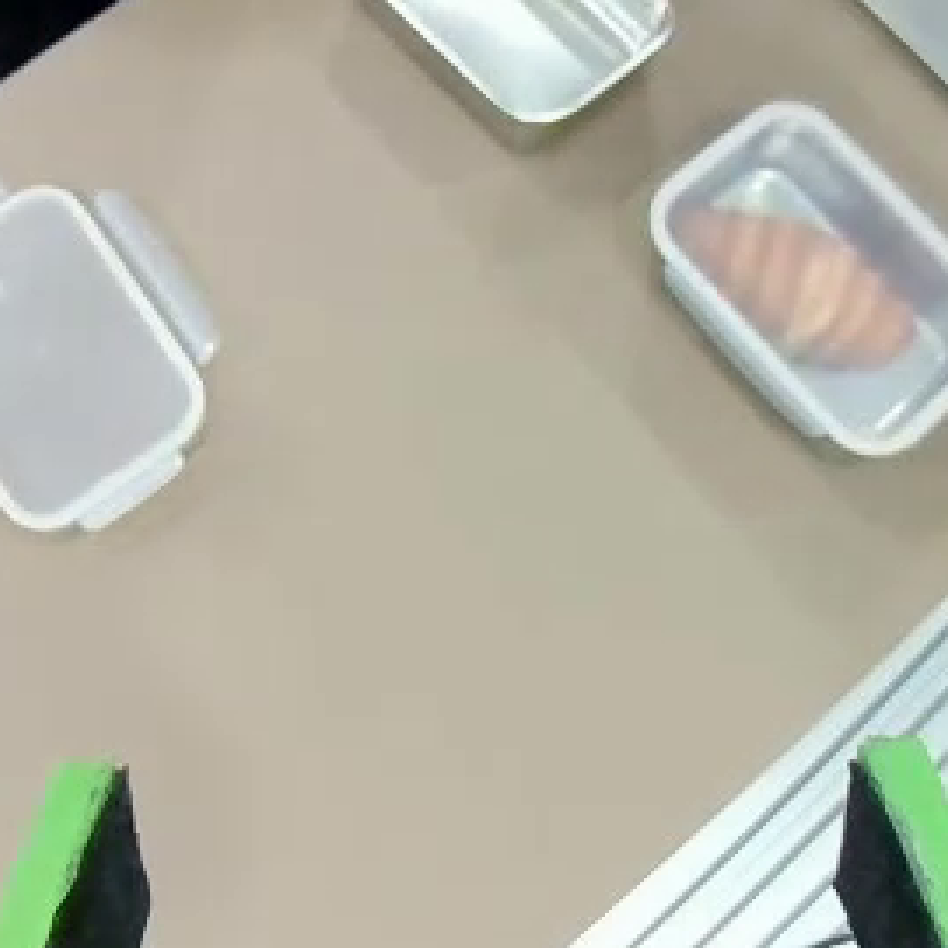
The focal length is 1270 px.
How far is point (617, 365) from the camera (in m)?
0.703
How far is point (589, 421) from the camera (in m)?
0.693
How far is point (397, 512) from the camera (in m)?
0.672
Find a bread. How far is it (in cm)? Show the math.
Pixel: (792, 274)
Endpoints: (714, 206), (884, 362)
Size in pixels = √((884 − 714)² + (362 − 206)²) = 231 px
Real size ≈ 13.4 cm
Depth = focal length × real size / size in pixels = 1270 × 13.4 / 231 = 73.7 cm
